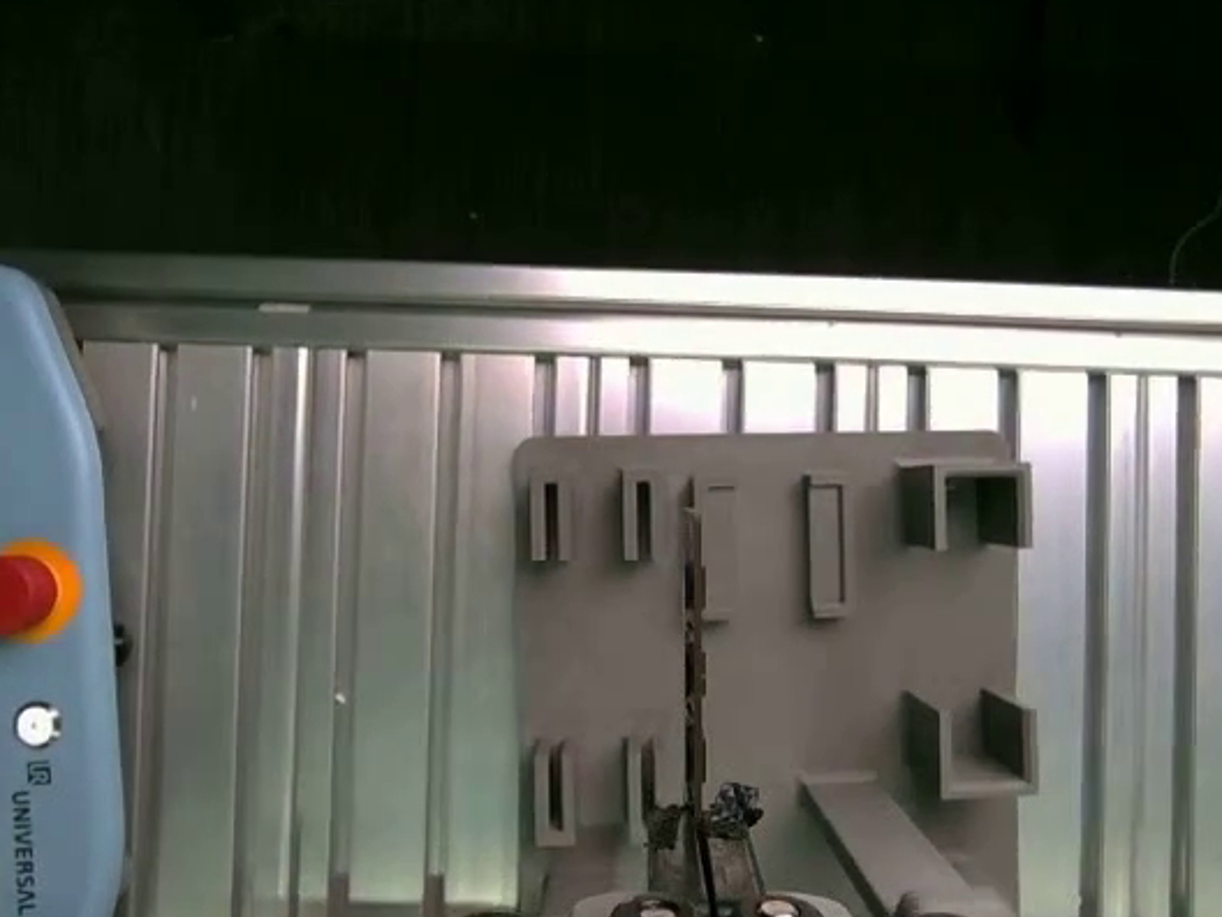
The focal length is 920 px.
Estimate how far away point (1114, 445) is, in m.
0.394
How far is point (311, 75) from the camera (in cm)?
117.0
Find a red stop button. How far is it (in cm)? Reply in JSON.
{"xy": [10, 589], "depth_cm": 31.6}
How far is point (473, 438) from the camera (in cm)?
38.3
